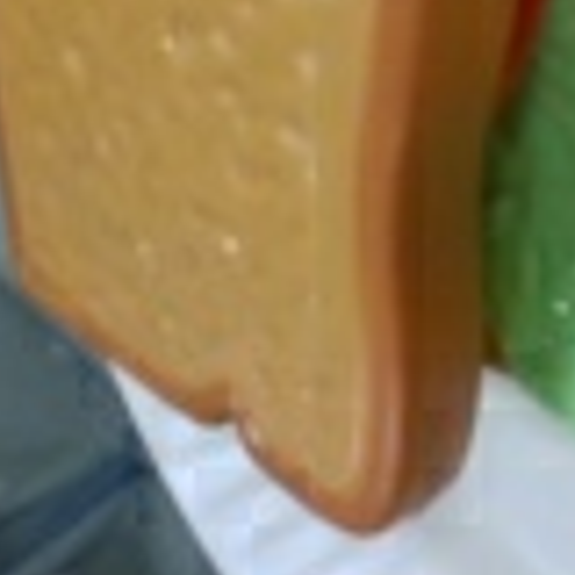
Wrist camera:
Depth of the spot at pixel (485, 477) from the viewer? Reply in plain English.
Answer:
In this image, the depth of the spot at pixel (485, 477) is roughly 6.2 inches.
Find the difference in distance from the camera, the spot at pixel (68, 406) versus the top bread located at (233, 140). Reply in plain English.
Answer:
Taking the top bread located at (233, 140) as the reference, the spot at pixel (68, 406) is farther away by 4.6 inches.
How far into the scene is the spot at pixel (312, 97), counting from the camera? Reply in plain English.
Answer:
From the viewpoint of this photo, the spot at pixel (312, 97) is 3.9 inches away.
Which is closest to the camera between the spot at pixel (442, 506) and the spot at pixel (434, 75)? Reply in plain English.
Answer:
Out of the spot at pixel (442, 506) and the spot at pixel (434, 75), closest to the camera is the spot at pixel (434, 75).
